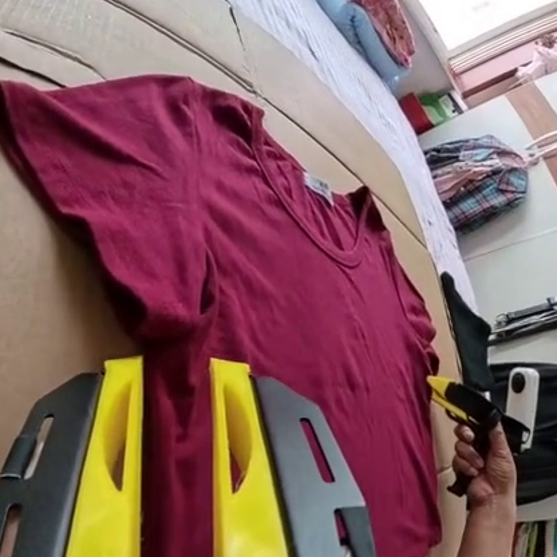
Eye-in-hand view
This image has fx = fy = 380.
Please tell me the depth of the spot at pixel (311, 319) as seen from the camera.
40.1 cm
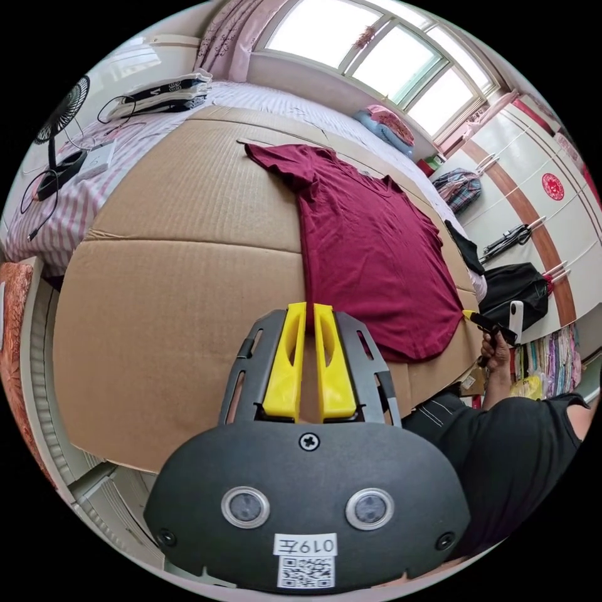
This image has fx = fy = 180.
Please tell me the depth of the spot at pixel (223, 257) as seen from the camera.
21.9 cm
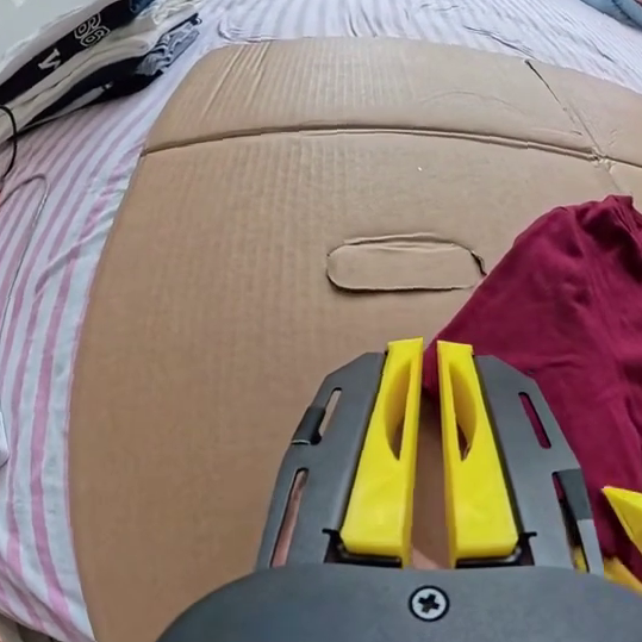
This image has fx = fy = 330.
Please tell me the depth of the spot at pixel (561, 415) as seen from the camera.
18.0 cm
